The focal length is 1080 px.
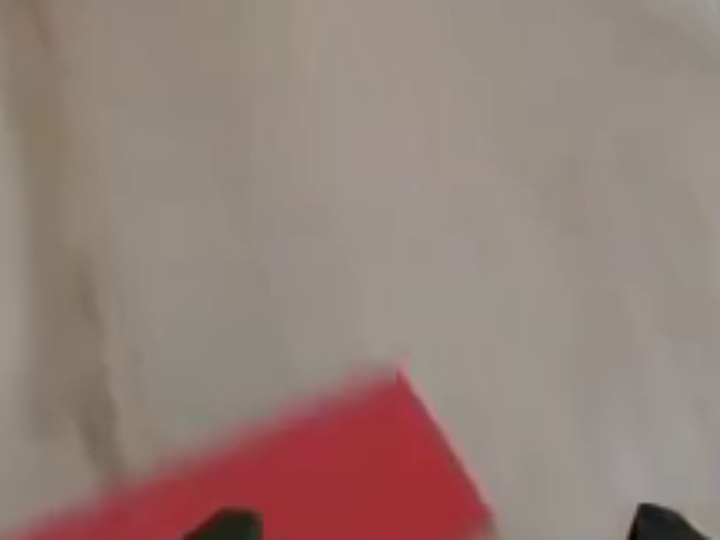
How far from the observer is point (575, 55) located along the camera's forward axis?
0.599 feet

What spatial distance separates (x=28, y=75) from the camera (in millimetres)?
188

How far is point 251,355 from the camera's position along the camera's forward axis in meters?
0.167

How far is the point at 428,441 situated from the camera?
0.161 metres

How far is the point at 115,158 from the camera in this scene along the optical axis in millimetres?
181

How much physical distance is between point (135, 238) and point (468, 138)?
0.185ft

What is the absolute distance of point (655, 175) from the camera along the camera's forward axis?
0.174 m

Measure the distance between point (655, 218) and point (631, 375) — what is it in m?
0.026

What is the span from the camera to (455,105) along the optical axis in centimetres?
18.1

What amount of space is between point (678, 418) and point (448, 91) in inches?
2.54

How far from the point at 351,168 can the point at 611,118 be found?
43mm

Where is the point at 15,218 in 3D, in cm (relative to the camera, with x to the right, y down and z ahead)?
(-5.7, -0.8, 17.8)

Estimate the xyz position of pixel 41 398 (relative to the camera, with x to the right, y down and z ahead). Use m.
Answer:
(-0.050, 0.020, 0.167)

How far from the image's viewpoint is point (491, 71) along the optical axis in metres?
0.182

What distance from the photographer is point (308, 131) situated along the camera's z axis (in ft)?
0.592

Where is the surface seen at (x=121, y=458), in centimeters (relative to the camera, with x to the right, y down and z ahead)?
(-3.6, 2.9, 16.3)

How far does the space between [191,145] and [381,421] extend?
5.7cm
